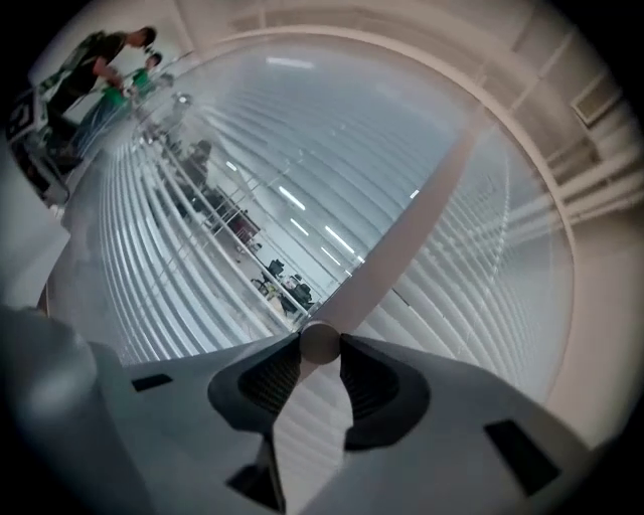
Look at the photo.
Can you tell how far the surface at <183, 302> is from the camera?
12 cm.

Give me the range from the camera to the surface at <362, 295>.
11 cm.

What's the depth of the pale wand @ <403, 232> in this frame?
13 cm.

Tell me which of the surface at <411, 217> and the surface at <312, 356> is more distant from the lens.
The surface at <411, 217>.

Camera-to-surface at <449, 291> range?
13 cm.

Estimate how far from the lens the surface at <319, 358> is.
10 cm.

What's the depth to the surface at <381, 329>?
12 cm.

